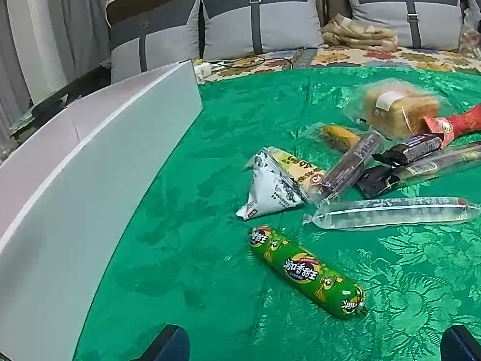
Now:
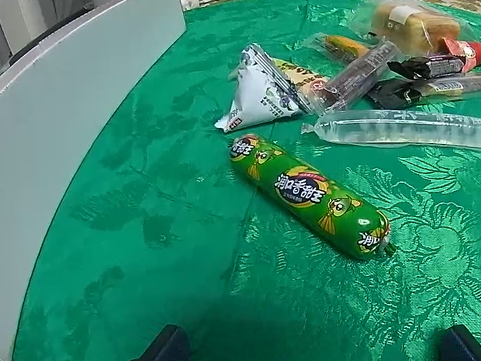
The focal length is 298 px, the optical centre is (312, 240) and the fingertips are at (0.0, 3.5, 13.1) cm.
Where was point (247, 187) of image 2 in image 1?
[263, 266]
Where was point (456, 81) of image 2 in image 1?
[431, 162]
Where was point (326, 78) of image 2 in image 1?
[323, 171]
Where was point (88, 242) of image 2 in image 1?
[134, 304]
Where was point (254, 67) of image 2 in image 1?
[265, 168]
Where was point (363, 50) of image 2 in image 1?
[354, 140]
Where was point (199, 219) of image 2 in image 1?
[227, 290]
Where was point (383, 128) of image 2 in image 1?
[366, 215]
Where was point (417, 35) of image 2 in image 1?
[400, 119]
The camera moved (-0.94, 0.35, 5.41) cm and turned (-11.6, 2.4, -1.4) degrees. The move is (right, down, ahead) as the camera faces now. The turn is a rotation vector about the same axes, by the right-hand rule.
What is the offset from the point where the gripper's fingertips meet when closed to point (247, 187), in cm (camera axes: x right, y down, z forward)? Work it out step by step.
Match in image 1: (263, 266)
Lens distortion: too large to triangulate
Estimated depth ≈ 15.6 cm
Right of the camera ≈ -3.5 cm
Down from the camera ≈ -2.9 cm
From the fingertips = (right, down, depth) - fingertips = (-3.5, -2.9, 15.6) - (0.0, 3.5, 13.1) = (-3.5, -6.4, 2.5) cm
Would closing now pinch that exact spot? no
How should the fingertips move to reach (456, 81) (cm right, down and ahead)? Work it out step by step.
Match in image 1: (431, 162)
Lens distortion: too large to triangulate
Estimated depth ≈ 19.8 cm
Right of the camera ≈ 11.8 cm
Down from the camera ≈ -13.1 cm
From the fingertips = (right, down, depth) - fingertips = (11.8, -13.1, 19.8) - (0.0, 3.5, 13.1) = (11.8, -16.6, 6.7) cm
Would closing now pinch that exact spot? no
